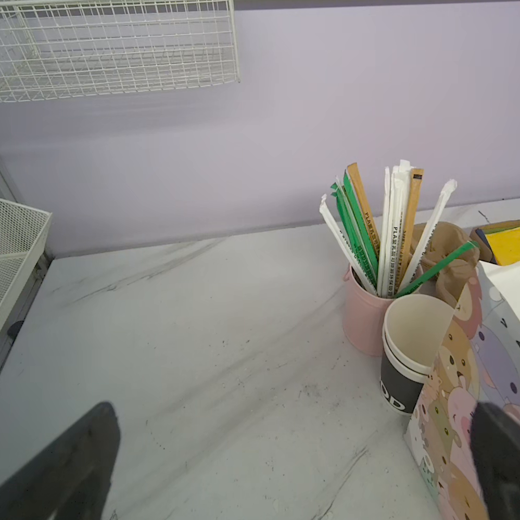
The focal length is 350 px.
(1) sideways offset the pink holder located at (366, 308) vs gripper
Solution: right by 3.2 inches
(2) Measured only along the gripper's pointing direction, how far away from the fingertips is the pink holder located at (366, 308)?
Solution: 11.2 inches
